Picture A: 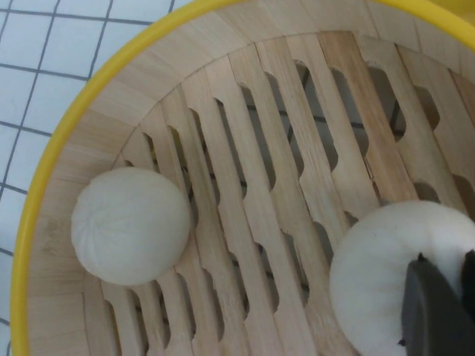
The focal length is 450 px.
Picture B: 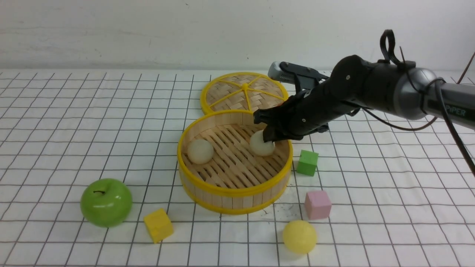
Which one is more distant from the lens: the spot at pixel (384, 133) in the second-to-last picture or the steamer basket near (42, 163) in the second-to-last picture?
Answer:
the steamer basket near (42, 163) in the second-to-last picture
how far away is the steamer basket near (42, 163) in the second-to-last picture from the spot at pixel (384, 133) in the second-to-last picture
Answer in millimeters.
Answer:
149 mm
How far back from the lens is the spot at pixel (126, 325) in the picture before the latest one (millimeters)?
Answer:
219 mm
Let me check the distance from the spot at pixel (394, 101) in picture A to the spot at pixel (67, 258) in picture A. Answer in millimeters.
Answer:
167 mm
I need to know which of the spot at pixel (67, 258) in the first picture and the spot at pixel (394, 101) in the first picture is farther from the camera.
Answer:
the spot at pixel (67, 258) in the first picture
